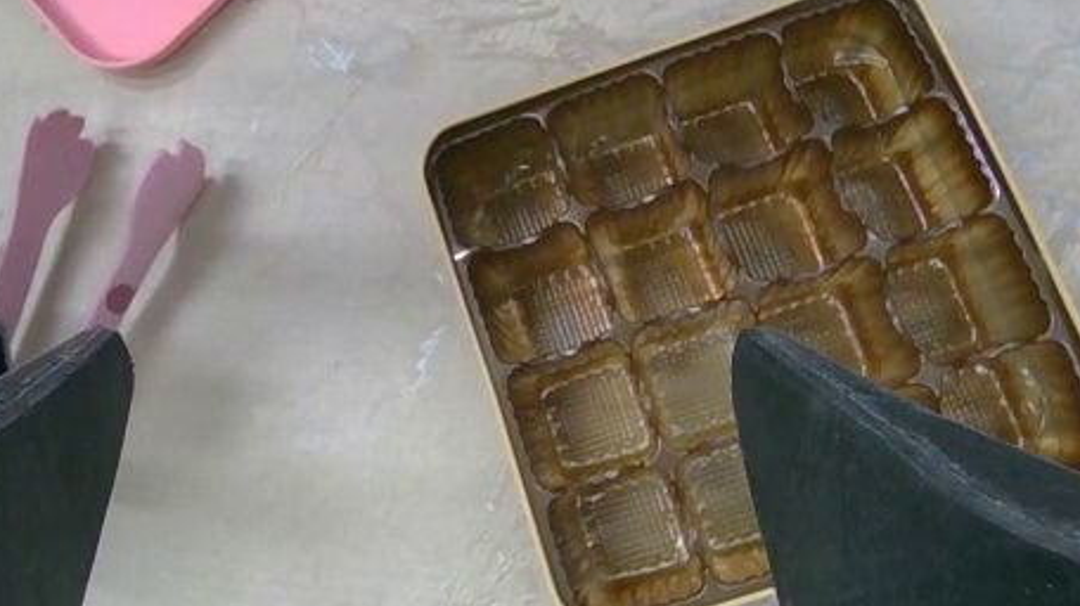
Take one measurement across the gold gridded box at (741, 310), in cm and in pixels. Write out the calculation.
Actual size ≈ 17.8 cm
Edges: (495, 392), (1027, 215)
Size in the image = √((1027 − 495)² + (392 − 215)²) = 561 px
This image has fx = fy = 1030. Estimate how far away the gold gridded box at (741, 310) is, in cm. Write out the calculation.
Depth = focal length × actual size ÷ size in the image = 1030 × 17.8 ÷ 561 = 32.7 cm
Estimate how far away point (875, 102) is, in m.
0.360
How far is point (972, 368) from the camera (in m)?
0.327
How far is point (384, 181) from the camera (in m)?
0.422
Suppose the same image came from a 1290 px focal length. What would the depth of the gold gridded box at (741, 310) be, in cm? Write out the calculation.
Depth = focal length × actual size ÷ size in the image = 1290 × 17.8 ÷ 561 = 40.9 cm
